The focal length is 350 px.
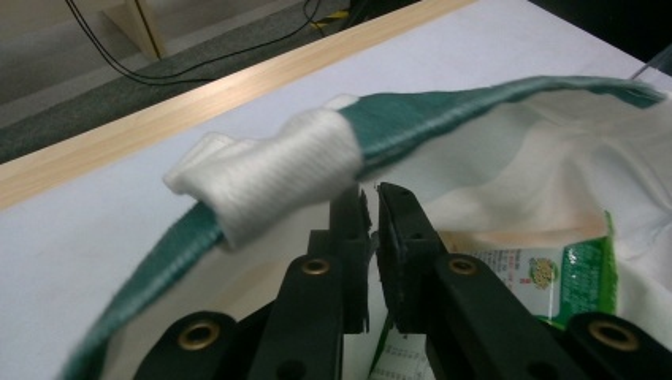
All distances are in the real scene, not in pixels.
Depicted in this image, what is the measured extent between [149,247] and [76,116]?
3.885 feet

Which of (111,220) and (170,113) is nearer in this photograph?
(111,220)

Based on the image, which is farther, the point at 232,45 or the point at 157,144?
the point at 232,45

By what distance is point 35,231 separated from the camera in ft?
0.863

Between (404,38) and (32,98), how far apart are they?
4.393 feet

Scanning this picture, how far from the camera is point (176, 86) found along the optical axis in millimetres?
1272

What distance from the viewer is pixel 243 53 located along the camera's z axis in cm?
143.3

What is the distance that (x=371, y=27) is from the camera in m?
0.473

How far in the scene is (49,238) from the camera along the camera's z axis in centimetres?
26.1

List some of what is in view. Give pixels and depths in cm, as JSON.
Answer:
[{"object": "green-and-white printed packet", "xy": [557, 274], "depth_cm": 19.3}]

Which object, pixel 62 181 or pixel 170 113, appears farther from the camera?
pixel 170 113

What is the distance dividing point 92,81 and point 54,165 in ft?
3.850

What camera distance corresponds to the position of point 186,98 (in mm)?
378

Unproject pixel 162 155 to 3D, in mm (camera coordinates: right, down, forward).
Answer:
(-158, -31, 312)

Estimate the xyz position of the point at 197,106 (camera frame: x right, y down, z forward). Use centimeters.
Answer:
(-15.0, -9.0, 37.1)

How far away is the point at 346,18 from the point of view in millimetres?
1591

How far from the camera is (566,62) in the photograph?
0.450 metres

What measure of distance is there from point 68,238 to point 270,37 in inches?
56.85
